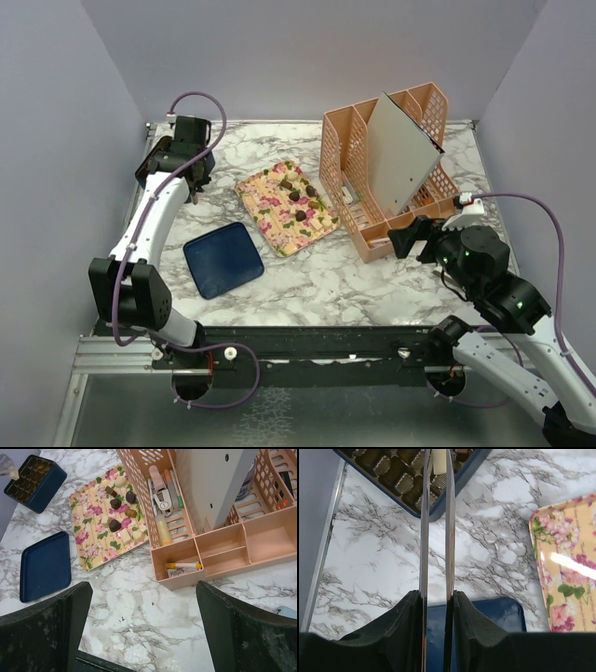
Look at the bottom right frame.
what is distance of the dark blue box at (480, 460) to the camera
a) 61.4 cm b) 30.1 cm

b

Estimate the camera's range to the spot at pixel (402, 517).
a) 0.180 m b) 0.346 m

b

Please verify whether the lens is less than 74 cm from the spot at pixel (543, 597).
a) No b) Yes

b

